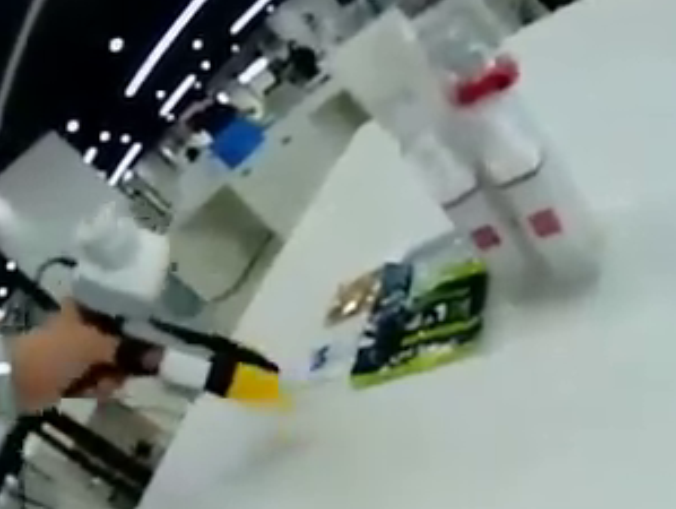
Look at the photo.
Q: For the point at x=139, y=116 and the point at x=638, y=68, how much farther from the camera is the first?
[1] 255.1 cm [2] 80.4 cm [3] 454.3 cm [4] 143.2 cm
A: 3
Q: For the point at x=170, y=482 and the point at x=403, y=464, how much farther from the camera is the first?
[1] 5.0 cm [2] 18.4 cm [3] 9.6 cm [4] 35.2 cm
A: 2
Q: For the point at x=656, y=157 and the bottles at x=487, y=148, how much farther from the camera is the first?
[1] 2.5 cm [2] 5.3 cm
A: 2
